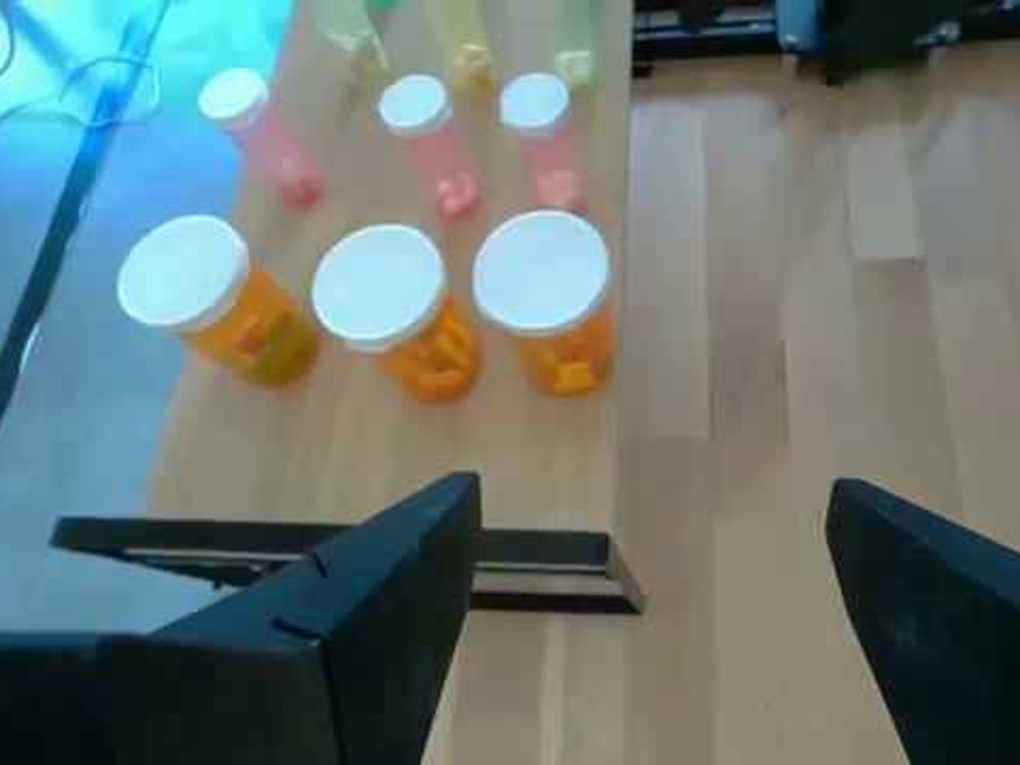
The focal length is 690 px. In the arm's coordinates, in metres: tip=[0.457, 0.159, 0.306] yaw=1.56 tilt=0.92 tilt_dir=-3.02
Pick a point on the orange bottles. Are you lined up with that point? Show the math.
Orange bottles: at (381, 309)
Going straight down, the gripper lands at: (711, 723)
Gap right in the picture ~ -0.095 m
Gap up in the picture ~ 0.106 m
Picture right, in the arm's axes = (cos(yaw), sin(yaw)) = (cos(1.56), sin(1.56)) = (0.011, 1.000)
Picture up, in the arm's axes = (-sin(yaw), cos(yaw)) = (-1.000, 0.011)
Move = gap right * picture right + gap up * picture up = -0.095 * (0.011, 1.000) + 0.106 * (-1.000, 0.011) = (-0.107, -0.094) m
New position = tip + move = (0.457, 0.159) + (-0.107, -0.094) = (0.350, 0.065) m
Length of the move = sqrt((-0.107)**2 + (-0.094)**2) = 0.142 m
Lined up (within 0.02 m)? 0.142 >= 0.02, so no
